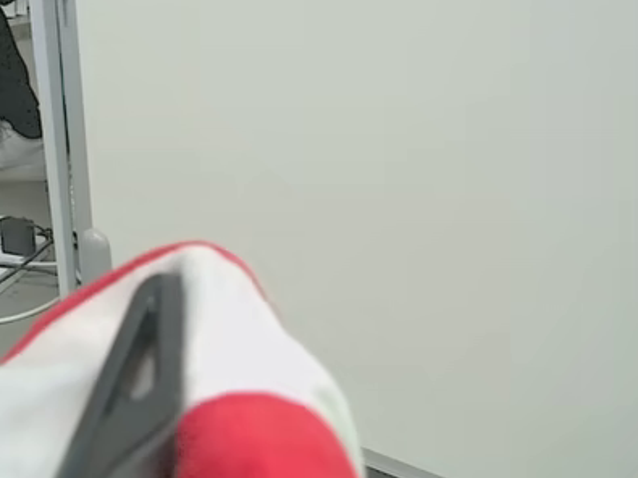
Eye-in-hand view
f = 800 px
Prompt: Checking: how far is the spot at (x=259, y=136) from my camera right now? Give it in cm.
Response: The distance from the camera to the spot at (x=259, y=136) is 74.8 centimetres.

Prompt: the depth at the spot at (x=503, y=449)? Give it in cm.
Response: From the viewpoint of this photo, the spot at (x=503, y=449) is 74.5 centimetres away.

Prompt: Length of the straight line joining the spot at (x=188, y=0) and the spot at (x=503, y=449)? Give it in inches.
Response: The vector from the spot at (x=188, y=0) to the spot at (x=503, y=449) has a length of 19.8 inches.

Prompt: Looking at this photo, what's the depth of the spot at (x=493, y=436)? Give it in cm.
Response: The estimated depth of the spot at (x=493, y=436) from the camera is 74.5 centimetres.

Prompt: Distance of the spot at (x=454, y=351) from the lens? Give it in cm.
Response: The camera sees the spot at (x=454, y=351) at a depth of 73.0 centimetres.

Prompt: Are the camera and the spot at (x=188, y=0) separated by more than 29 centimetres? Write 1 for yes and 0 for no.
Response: 1

